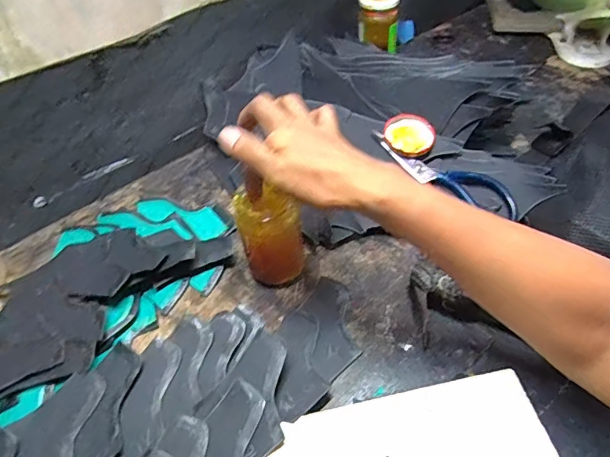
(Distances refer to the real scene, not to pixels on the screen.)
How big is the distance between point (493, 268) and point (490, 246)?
1.7 centimetres

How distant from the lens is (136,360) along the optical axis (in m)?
0.43

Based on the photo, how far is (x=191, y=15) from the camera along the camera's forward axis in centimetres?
62.2

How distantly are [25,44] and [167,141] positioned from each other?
0.668ft

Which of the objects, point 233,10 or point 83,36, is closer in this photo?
point 83,36

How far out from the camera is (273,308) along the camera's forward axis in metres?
0.48

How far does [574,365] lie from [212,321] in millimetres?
317

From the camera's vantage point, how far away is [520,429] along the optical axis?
349mm

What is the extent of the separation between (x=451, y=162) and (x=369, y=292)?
0.20 m

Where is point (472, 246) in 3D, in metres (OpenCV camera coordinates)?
(0.120, 0.013, 0.322)

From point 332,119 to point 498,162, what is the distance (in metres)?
0.25

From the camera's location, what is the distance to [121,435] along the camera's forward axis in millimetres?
385

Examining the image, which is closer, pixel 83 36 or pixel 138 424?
pixel 138 424

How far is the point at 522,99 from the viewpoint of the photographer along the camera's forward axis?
0.72 meters

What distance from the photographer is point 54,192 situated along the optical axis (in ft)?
2.09

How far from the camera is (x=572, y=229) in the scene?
46.5 cm

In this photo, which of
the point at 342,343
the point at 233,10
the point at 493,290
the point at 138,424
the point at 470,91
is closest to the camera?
the point at 493,290

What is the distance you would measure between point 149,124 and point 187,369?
1.257 ft

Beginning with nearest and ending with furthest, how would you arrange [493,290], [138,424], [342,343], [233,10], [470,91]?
[493,290]
[138,424]
[342,343]
[470,91]
[233,10]

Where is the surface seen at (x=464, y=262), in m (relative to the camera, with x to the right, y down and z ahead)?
(0.118, 0.025, 0.330)

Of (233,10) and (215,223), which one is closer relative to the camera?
(215,223)

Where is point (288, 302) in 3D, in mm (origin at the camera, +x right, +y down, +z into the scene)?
(-16, 79, 484)

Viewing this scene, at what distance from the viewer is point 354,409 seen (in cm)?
37.4
